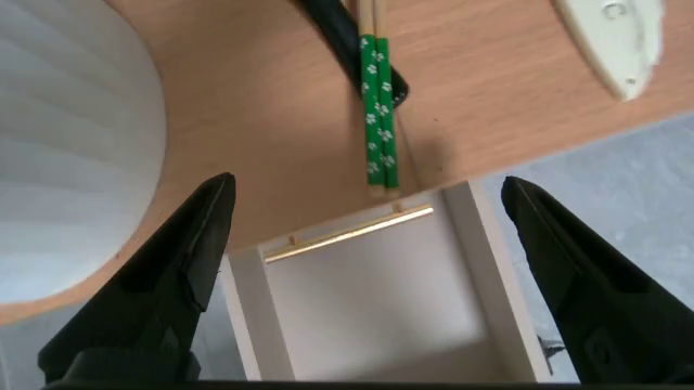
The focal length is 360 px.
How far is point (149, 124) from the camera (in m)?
0.186
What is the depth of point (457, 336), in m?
0.564
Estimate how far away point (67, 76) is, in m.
0.143
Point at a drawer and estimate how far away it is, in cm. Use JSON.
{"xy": [392, 307], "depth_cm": 58.3}
